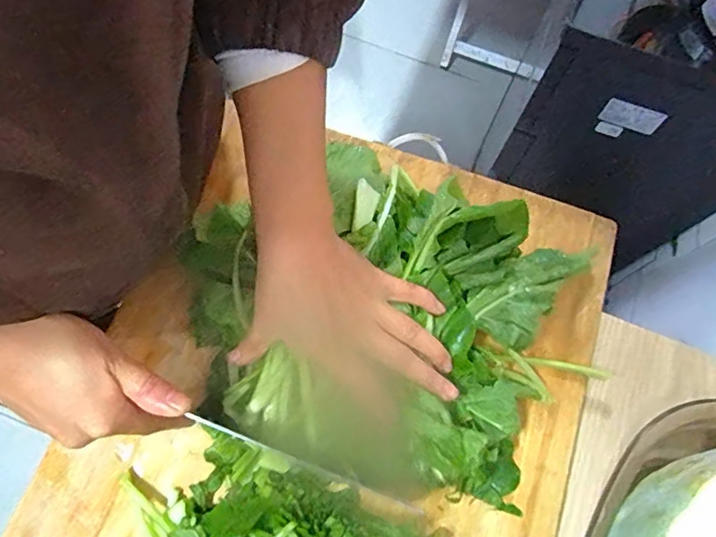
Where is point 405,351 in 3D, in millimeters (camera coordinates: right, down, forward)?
(33, 56, 359)

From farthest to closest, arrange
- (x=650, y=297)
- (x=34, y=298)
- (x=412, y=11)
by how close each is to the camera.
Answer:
(x=412, y=11)
(x=650, y=297)
(x=34, y=298)

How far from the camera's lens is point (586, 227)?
442mm

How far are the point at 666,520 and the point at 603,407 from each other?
0.148 meters

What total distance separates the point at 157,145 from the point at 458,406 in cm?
26.6

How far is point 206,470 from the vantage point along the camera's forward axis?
389mm

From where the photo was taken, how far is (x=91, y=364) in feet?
0.952

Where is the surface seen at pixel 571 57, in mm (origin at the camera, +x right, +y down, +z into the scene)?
(239, -236, 581)

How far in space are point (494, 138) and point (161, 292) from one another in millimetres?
1097

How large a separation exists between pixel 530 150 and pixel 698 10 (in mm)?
253

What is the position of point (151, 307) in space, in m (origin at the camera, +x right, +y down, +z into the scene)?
(-0.164, 0.031, 0.421)

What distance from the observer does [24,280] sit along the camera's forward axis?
23.4cm

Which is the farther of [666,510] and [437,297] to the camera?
[437,297]

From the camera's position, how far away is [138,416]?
0.310 m

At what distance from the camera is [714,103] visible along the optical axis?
1.860 feet

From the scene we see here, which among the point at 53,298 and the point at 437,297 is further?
the point at 437,297

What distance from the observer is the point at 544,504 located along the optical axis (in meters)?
0.383

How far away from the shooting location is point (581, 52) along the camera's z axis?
56.9cm

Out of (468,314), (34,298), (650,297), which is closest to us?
(34,298)

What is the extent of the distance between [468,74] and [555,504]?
1.180 metres

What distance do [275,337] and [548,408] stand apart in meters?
0.216

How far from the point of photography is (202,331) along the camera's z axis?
1.339 feet
